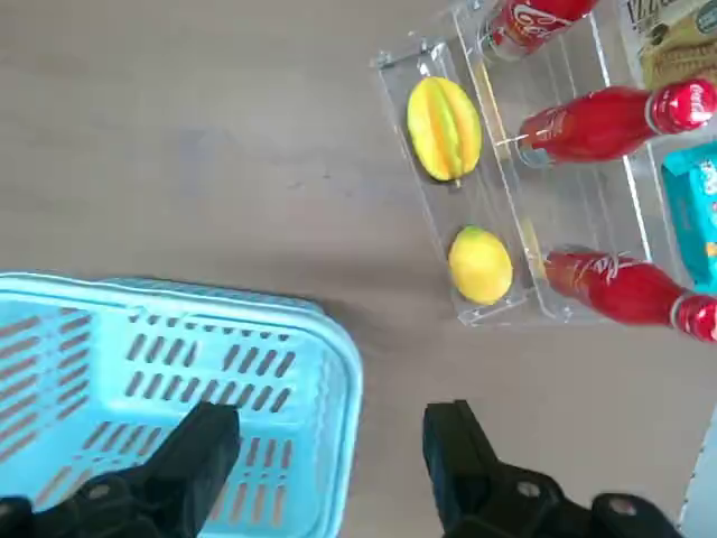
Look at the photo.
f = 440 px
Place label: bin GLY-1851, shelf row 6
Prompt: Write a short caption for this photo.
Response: Robot grippers near groceries and a basket

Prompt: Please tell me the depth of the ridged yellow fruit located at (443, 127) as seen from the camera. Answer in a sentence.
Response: Looking through the camera, the ridged yellow fruit located at (443, 127) is about 16.7 inches away.

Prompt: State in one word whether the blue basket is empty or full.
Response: Empty

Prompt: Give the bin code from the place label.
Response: The bin code is GLY-1851.

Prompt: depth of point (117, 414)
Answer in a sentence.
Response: The camera is separated from point (117, 414) by 20.1 inches.

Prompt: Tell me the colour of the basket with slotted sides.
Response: The basket is light blue.

